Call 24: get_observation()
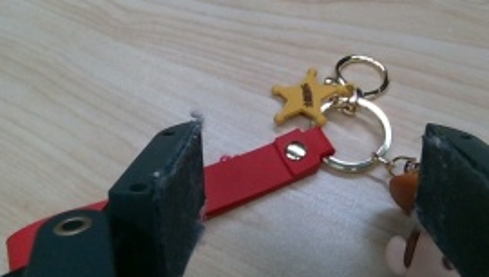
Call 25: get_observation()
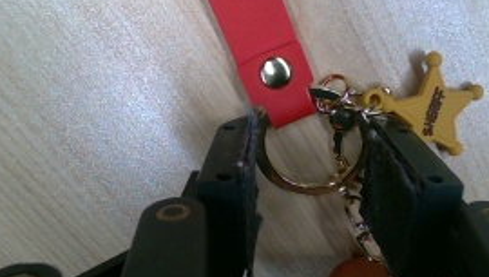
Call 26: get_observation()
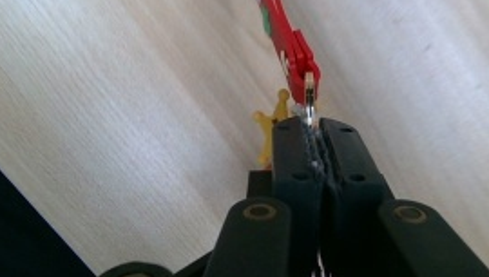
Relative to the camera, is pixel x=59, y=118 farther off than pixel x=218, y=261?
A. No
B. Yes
B. Yes
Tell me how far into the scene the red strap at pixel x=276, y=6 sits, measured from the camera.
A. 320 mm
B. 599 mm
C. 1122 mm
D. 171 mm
D. 171 mm
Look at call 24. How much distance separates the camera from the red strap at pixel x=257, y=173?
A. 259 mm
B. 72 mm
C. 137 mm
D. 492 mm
C. 137 mm
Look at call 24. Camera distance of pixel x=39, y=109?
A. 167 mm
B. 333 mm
A. 167 mm
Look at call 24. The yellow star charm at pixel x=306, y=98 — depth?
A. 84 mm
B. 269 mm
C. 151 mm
C. 151 mm
